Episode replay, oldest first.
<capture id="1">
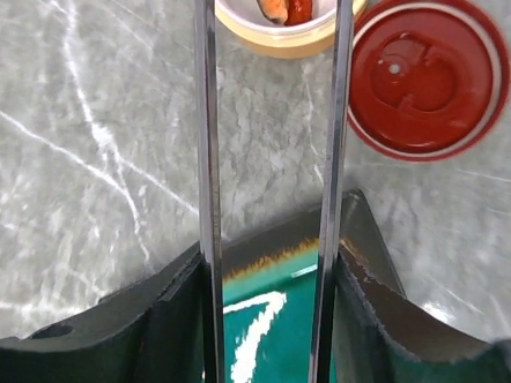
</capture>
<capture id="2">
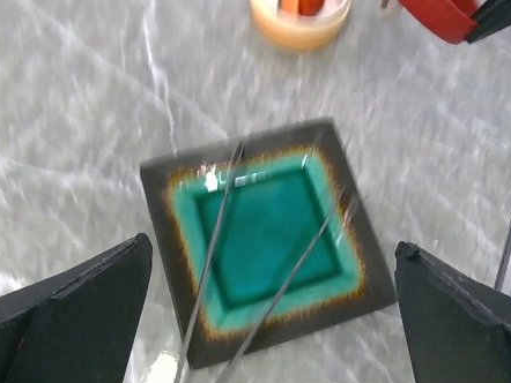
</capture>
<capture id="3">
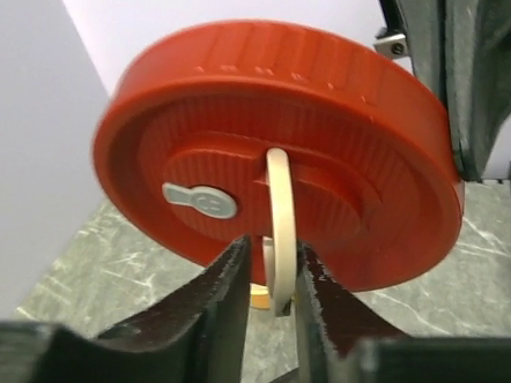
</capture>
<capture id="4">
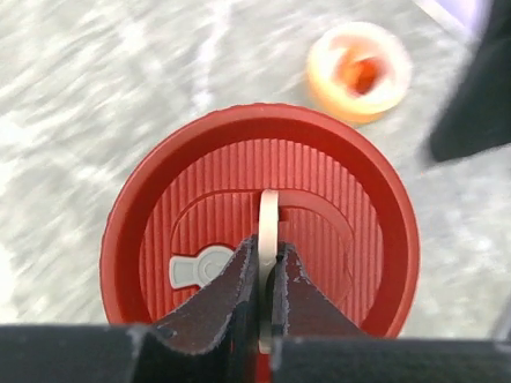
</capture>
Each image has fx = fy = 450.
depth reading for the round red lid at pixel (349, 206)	16.3 cm
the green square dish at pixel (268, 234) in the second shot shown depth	45.7 cm
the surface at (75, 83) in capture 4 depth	51.0 cm
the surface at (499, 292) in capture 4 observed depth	52.1 cm
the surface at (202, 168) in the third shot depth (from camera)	13.1 cm
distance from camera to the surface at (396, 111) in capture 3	10.2 cm
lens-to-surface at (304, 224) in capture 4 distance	16.1 cm
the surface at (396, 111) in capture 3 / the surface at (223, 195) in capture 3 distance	5.8 cm
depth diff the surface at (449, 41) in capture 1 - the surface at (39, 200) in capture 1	-6.6 cm
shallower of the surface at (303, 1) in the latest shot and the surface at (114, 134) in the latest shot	the surface at (114, 134) in the latest shot
